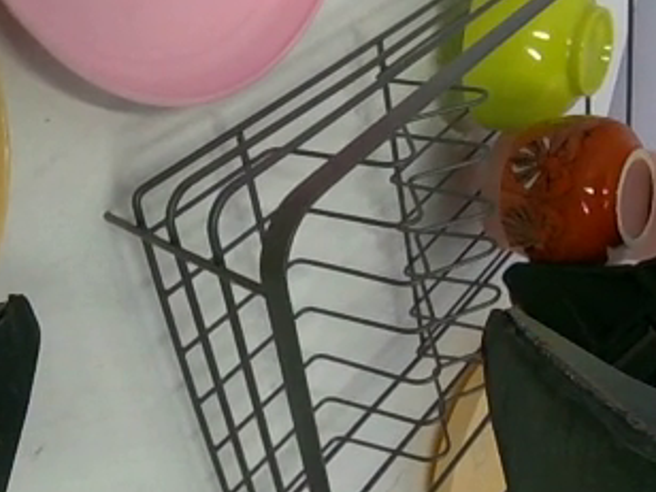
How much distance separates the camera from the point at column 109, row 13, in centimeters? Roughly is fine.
31
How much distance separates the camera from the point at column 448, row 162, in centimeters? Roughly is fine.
54
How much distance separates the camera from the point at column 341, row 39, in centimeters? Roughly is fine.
43
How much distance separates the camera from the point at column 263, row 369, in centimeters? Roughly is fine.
43
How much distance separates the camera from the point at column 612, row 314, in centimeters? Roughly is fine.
40
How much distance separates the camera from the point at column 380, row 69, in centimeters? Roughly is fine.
46
